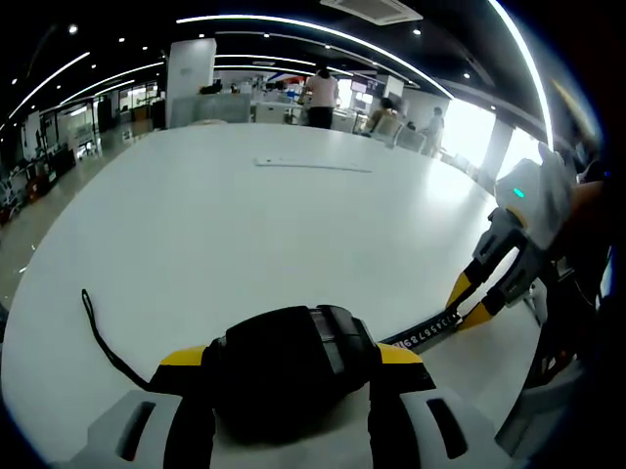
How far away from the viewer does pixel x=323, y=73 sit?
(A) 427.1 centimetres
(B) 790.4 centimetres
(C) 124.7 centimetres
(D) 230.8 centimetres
(D)
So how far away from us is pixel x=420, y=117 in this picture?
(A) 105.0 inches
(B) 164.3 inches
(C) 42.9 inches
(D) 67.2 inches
(B)
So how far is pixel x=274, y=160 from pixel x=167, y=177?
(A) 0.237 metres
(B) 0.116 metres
(A)
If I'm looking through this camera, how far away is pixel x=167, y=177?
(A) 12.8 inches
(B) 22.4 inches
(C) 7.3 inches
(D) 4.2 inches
(A)
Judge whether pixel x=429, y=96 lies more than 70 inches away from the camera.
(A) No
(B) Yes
(B)
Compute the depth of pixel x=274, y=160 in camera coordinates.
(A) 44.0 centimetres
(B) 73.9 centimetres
(A)
